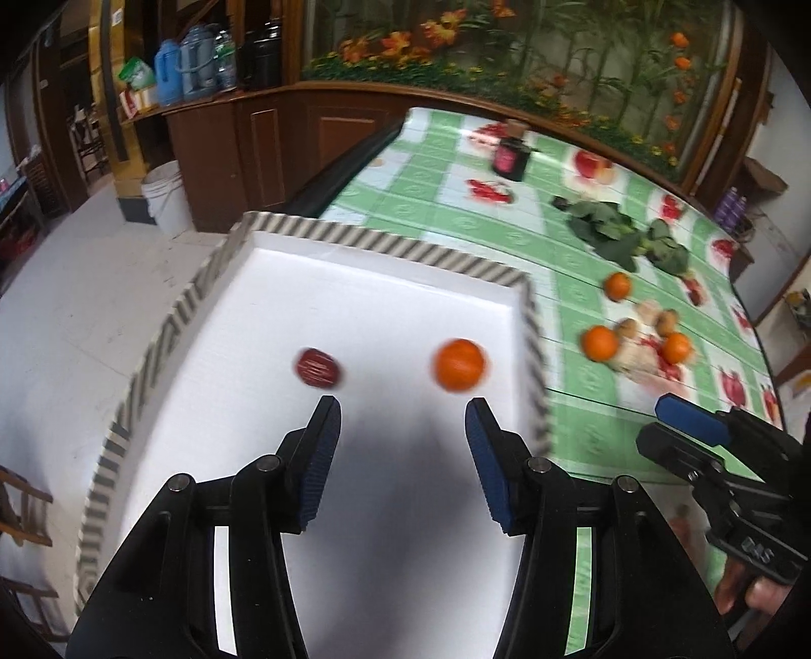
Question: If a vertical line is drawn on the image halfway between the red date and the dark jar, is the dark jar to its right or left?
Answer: Right

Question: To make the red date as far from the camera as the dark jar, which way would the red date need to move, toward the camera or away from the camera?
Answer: Away from the camera

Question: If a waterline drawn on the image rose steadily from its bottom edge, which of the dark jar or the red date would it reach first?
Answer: The red date

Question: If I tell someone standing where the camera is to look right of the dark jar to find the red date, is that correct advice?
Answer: No

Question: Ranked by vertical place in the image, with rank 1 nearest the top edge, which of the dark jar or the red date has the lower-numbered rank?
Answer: The dark jar

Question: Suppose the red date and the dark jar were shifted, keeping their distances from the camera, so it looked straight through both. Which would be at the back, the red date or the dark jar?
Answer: The dark jar

